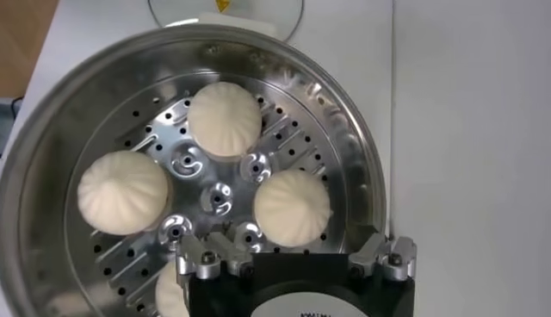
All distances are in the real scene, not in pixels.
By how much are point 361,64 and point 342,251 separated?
1.227 feet

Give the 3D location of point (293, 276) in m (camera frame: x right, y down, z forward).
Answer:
(0.007, 0.059, 0.143)

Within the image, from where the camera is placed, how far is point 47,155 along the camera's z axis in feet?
0.766

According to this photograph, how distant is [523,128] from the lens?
1.827ft

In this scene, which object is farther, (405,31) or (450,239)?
(405,31)

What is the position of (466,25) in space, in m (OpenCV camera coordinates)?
(0.400, -0.286, 0.596)

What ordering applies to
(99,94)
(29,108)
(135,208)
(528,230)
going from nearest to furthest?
(135,208) < (99,94) < (29,108) < (528,230)

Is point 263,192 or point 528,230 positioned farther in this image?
point 528,230

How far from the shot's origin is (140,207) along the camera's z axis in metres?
0.245

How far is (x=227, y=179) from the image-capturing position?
11.78 inches

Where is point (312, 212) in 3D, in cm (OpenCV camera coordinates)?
(3.0, 4.8, 25.7)

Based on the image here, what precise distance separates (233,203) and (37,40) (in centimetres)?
144.5

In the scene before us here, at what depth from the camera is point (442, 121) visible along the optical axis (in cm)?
52.9

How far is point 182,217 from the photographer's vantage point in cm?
28.4

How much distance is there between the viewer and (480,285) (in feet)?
1.530

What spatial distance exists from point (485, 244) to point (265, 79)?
1.549 ft

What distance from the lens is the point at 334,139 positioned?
314 mm

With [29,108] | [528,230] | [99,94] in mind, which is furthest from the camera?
[528,230]

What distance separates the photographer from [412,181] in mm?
492

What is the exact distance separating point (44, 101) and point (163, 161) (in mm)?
109

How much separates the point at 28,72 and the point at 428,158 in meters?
1.504

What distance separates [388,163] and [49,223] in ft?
1.543
